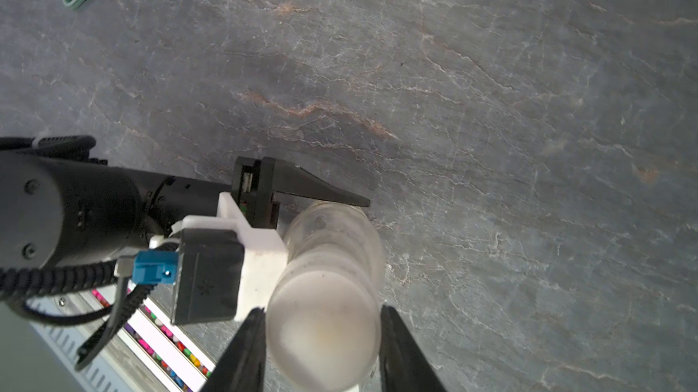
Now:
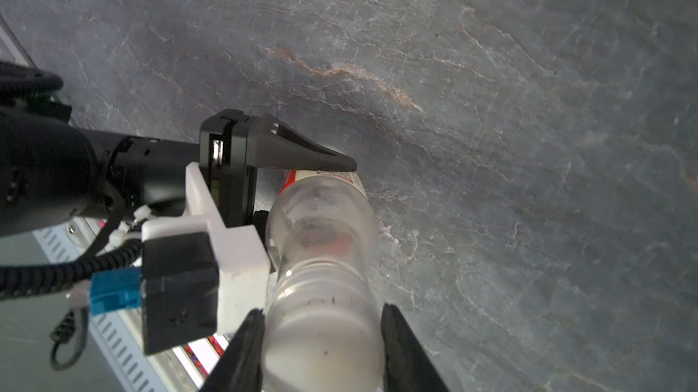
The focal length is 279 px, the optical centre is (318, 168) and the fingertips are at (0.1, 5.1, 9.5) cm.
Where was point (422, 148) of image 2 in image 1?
[401, 174]
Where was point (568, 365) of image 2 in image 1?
[558, 357]
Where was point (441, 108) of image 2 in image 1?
[415, 133]
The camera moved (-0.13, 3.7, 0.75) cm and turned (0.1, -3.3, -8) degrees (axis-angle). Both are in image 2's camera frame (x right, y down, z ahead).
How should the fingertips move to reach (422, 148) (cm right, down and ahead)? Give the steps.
Match in image 1: (401, 174)
Lens distortion: small
Without the rotation = (401, 174) rotated by (-0.1, 3.3, 8) degrees = (417, 187)
Shift in y = 187 - 148 = 39 px
Pixels from centre = 187 - 168 = 19 px
Depth = (focal length × move down - pixels from centre × move ahead) / shift = (279 × 3.7 - 19 × 0.75) / 39 = (1032.3 - 14.25) / 39 = 1018.05 / 39 = 26.1 cm
Right of the camera ≈ 9.7 cm
Down from the camera ≈ -1.7 cm
From the fingertips = (right, down, depth) - fingertips = (9.7, -1.7, 26.1) - (0.1, 5.1, 9.5) = (9.6, -6.8, 16.6) cm
If I closed now, would that point be between the fingertips? no
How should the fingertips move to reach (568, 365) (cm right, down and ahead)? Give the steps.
Match in image 1: (558, 357)
Lens distortion: small
Without the rotation = (558, 357) rotated by (-0.1, 3.3, 8) degrees = (557, 402)
Shift in y = 402 - 365 = 37 px
Pixels from centre = 402 - 168 = 234 px
Depth = (focal length × move down - pixels from centre × move ahead) / shift = (279 × 3.7 - 234 × 0.75) / 37 = (1032.3 - 175.5) / 37 = 856.8 / 37 = 23.2 cm
Right of the camera ≈ 20.8 cm
Down from the camera ≈ 15.4 cm
From the fingertips = (right, down, depth) - fingertips = (20.8, 15.4, 23.2) - (0.1, 5.1, 9.5) = (20.7, 10.3, 13.7) cm
If I closed now, would that point be between the fingertips? no
